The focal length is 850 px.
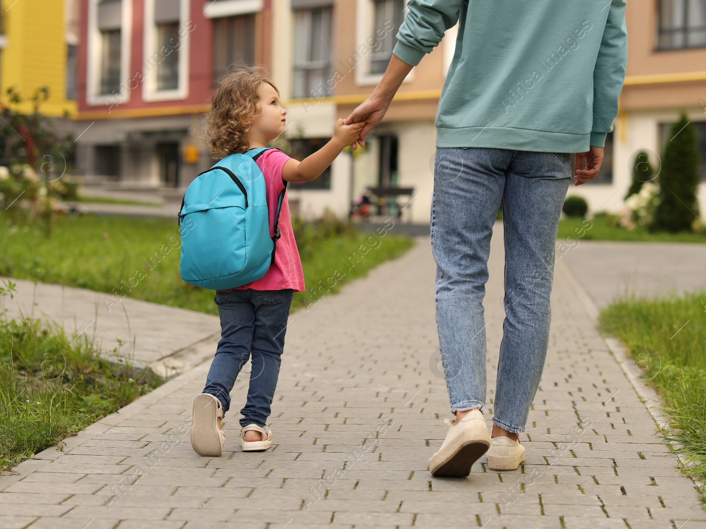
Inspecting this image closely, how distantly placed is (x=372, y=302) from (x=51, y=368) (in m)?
4.58

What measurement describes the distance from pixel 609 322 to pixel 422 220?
19.5 meters

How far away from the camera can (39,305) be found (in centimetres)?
636

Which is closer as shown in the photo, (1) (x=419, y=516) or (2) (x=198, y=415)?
(1) (x=419, y=516)

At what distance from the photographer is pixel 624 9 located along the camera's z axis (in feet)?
10.7

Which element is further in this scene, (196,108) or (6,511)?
(196,108)

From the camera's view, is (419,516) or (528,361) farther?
(528,361)

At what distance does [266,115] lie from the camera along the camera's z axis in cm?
359

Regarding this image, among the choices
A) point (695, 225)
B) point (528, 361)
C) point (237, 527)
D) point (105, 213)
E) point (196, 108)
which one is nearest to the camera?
point (237, 527)

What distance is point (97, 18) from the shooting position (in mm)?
35143

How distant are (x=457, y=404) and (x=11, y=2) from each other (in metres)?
41.3

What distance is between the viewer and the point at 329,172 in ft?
97.8

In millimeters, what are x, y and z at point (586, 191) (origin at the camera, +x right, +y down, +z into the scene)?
(6663, -2094, 24362)

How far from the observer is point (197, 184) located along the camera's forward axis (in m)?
3.46

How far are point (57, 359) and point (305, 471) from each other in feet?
7.11

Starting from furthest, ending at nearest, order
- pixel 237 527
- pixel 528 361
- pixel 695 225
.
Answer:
pixel 695 225
pixel 528 361
pixel 237 527

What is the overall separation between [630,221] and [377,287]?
39.5 ft

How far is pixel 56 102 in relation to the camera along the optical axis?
1548 inches

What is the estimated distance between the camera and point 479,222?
3.12 meters

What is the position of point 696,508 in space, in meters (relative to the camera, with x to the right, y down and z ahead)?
(1.08, 0.77, 2.70)

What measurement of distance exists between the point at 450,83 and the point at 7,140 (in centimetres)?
1264

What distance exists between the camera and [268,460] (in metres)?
3.33

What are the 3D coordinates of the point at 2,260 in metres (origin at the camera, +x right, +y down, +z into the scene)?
(-3.53, -0.04, 8.57)
